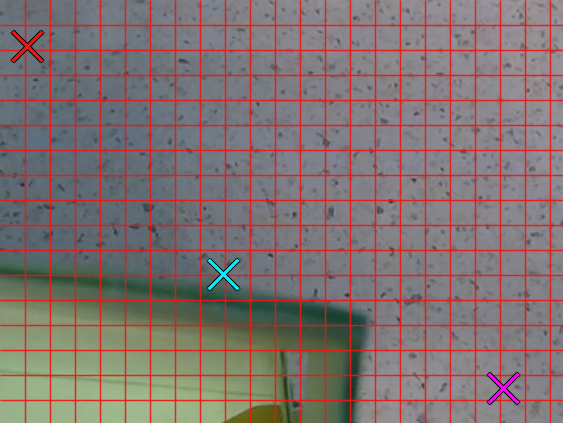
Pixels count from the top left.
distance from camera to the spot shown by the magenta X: 231 millimetres
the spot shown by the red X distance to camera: 266 millimetres
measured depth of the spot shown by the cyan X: 237 millimetres
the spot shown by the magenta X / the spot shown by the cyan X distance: 113 millimetres
